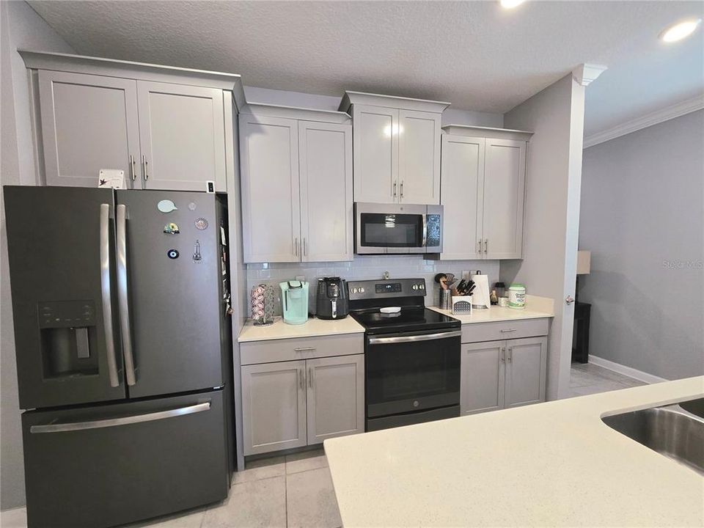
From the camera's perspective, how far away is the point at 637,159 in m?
3.07

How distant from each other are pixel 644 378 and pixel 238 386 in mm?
4090

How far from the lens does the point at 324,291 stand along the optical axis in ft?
7.30

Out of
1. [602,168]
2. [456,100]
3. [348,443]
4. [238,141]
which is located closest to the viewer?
[348,443]

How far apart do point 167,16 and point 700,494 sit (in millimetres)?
2806

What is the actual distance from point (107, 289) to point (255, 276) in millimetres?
1075

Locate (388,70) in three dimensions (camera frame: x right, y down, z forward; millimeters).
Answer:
(267, -1428, 2080)

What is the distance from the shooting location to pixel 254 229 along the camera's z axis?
6.92 feet

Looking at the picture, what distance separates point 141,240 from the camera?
142cm

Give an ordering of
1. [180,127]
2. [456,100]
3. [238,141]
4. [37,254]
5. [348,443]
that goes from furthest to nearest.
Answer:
[456,100], [238,141], [180,127], [37,254], [348,443]

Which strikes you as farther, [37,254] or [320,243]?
[320,243]

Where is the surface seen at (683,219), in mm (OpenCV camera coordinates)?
(3186, -426, 2713)

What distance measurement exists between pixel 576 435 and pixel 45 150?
273cm

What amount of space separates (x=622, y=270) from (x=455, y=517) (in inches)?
154

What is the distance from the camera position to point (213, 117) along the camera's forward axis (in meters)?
1.75

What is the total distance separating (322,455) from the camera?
206 centimetres

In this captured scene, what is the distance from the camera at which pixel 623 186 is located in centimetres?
319

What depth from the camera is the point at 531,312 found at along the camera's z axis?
243 cm

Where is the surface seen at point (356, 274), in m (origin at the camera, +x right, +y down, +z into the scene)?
(0.04, 0.10, 2.57)

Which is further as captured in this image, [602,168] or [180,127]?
[602,168]

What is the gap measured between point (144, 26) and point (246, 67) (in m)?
0.60

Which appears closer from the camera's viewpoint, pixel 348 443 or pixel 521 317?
pixel 348 443

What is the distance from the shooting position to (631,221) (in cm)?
312
